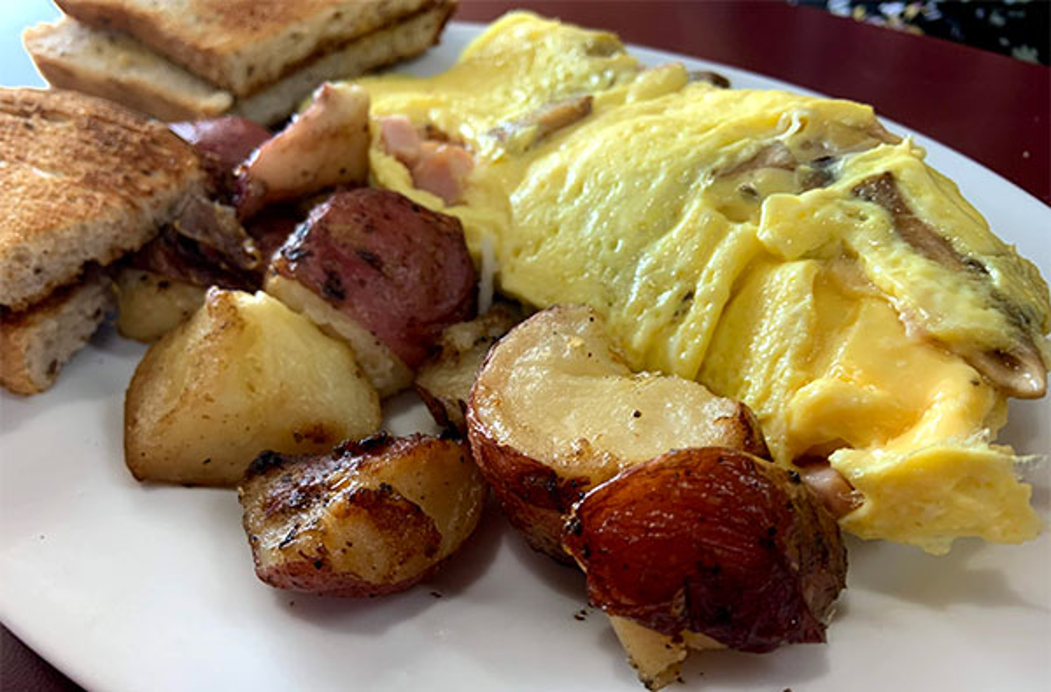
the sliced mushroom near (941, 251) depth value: 25.3cm
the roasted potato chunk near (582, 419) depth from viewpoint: 24.1cm
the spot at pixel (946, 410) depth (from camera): 23.1cm
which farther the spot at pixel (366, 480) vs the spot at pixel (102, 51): the spot at pixel (102, 51)
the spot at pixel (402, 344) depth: 28.0cm
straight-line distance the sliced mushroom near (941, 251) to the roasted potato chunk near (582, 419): 7.0cm
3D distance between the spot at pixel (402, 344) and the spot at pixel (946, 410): 10.3cm
